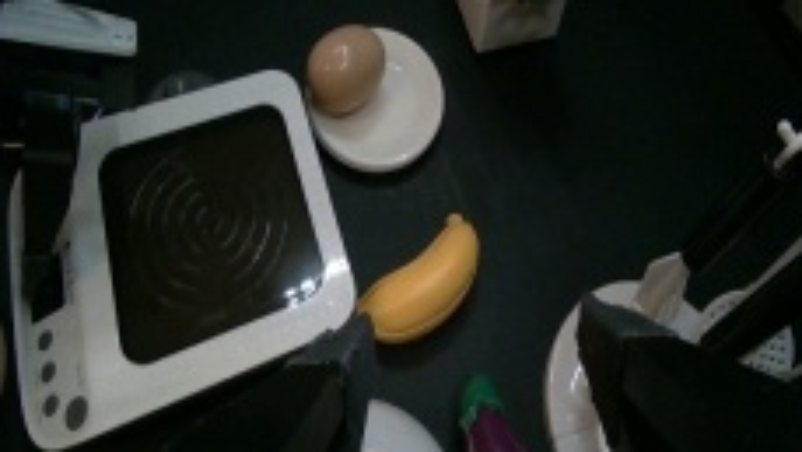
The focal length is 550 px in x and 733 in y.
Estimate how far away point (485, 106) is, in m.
0.462
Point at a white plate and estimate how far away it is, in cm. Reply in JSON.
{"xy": [404, 117], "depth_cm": 43.3}
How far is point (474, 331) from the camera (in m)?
0.386
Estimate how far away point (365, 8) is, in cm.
48.1
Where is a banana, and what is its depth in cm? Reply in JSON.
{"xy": [408, 303], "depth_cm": 36.1}
